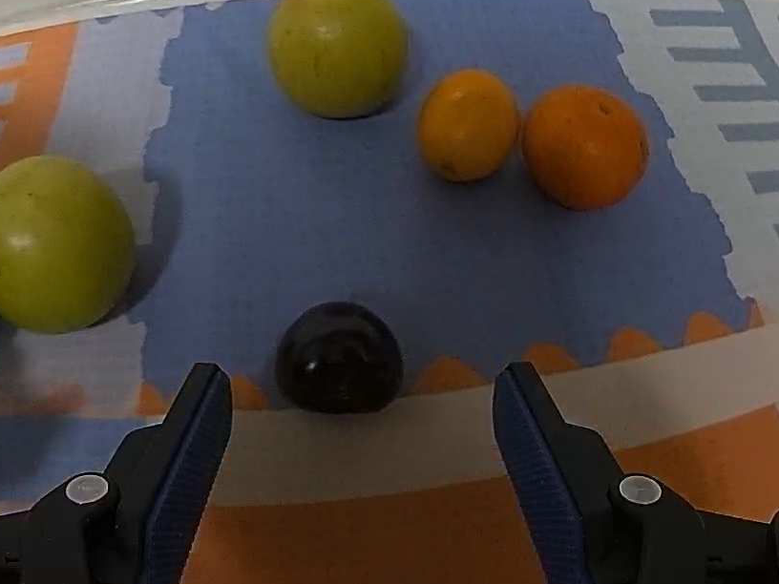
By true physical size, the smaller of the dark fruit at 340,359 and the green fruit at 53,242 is the dark fruit.
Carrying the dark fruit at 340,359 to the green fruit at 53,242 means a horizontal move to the left in the frame.
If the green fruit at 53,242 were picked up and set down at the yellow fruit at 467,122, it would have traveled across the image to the right.
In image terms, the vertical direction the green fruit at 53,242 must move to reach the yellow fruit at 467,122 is up.
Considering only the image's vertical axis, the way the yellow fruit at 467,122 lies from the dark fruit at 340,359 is up.
